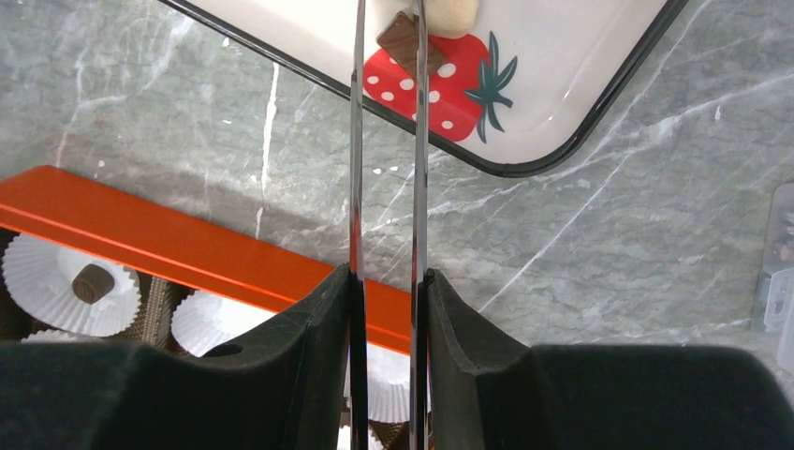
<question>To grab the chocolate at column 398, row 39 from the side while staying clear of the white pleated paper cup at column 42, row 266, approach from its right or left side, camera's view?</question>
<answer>right</answer>
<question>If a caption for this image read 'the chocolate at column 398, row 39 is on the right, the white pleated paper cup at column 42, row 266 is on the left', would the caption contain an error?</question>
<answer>no</answer>
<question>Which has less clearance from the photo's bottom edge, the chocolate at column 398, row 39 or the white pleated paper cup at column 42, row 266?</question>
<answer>the white pleated paper cup</answer>
